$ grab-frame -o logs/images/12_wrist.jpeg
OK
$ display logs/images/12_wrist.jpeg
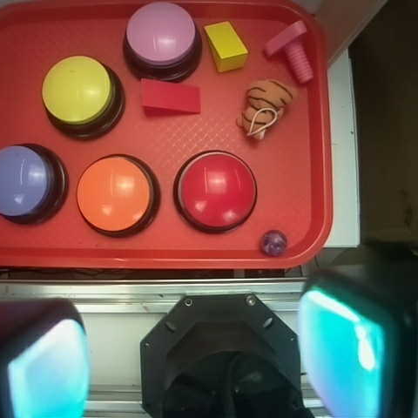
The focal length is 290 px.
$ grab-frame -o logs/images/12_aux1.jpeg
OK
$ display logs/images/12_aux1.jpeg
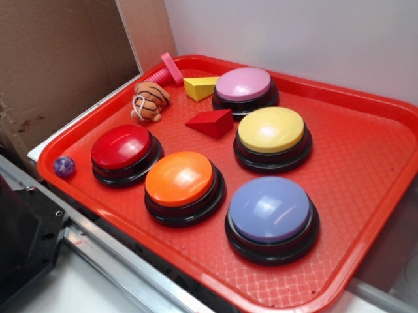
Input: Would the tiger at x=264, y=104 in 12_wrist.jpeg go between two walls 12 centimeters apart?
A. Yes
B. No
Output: A. Yes
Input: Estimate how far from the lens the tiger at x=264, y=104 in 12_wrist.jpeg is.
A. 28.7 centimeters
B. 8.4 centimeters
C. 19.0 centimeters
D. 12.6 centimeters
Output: A. 28.7 centimeters
